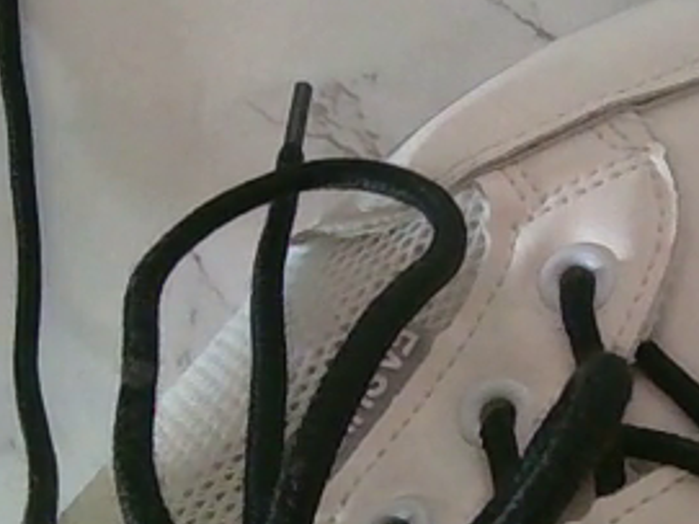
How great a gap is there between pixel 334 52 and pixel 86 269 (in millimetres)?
58

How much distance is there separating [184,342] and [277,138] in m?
0.04

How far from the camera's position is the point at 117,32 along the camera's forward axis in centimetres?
18.9

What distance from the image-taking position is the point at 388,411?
0.14 metres

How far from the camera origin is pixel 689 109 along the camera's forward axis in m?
0.17

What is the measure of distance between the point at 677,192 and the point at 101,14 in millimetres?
106

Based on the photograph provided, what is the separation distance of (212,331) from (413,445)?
2.01 inches

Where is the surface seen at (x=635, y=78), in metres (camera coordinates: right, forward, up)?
(0.048, 0.169, 0.030)

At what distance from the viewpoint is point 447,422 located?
5.67 inches

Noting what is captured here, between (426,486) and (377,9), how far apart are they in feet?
0.29

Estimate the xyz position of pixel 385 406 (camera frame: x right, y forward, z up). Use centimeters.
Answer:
(0.5, 14.4, -2.1)

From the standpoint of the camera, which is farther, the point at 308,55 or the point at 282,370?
the point at 308,55

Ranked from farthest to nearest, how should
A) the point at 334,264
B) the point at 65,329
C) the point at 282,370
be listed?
the point at 65,329, the point at 334,264, the point at 282,370

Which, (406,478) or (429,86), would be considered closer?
(406,478)

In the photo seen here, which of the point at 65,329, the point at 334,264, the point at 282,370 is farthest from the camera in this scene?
the point at 65,329

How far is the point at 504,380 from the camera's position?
0.15m

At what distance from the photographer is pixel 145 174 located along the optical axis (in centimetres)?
18.4

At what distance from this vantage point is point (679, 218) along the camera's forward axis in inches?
6.52

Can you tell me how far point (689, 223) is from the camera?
0.545ft

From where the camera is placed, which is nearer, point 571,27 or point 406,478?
point 406,478

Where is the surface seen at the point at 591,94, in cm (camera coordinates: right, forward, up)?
(4.0, 16.8, 2.8)

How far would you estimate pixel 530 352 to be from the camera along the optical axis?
0.500 feet

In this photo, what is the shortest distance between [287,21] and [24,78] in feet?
0.16
